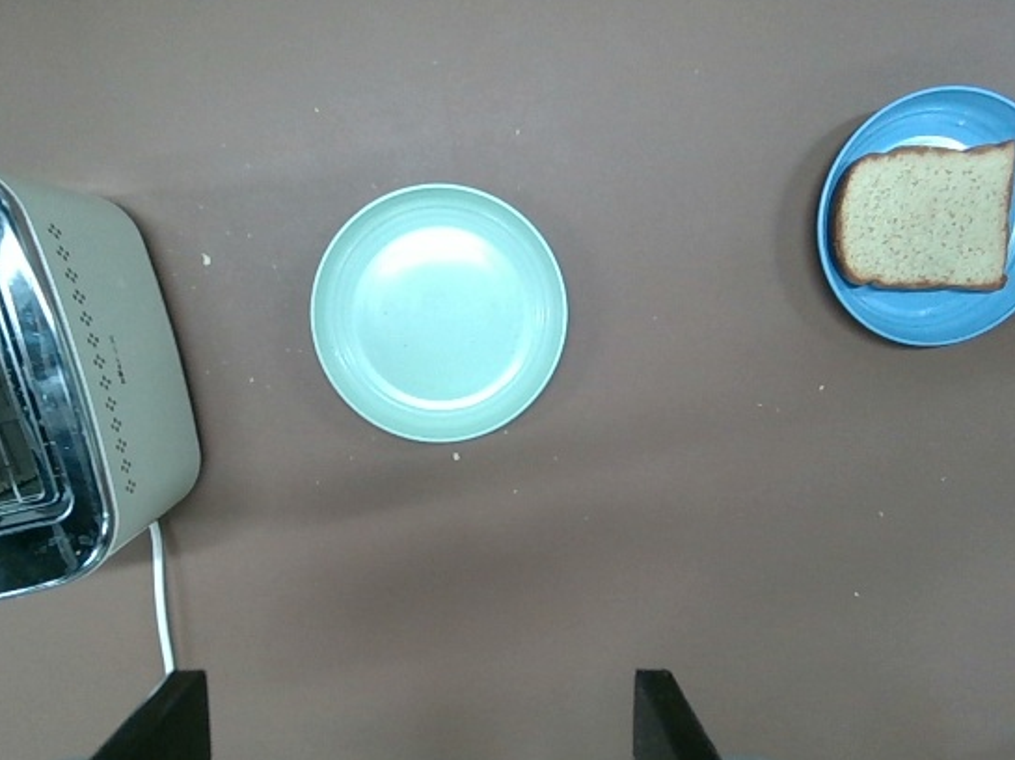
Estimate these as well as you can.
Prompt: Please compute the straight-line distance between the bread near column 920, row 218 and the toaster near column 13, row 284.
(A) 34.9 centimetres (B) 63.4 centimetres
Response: (B)

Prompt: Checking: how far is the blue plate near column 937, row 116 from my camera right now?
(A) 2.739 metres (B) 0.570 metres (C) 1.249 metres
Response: (B)

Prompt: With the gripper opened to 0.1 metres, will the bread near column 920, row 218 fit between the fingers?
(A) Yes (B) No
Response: (B)

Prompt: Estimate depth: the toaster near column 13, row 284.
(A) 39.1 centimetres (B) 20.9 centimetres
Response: (A)

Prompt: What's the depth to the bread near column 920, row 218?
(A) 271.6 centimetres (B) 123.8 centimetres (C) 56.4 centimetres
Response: (C)

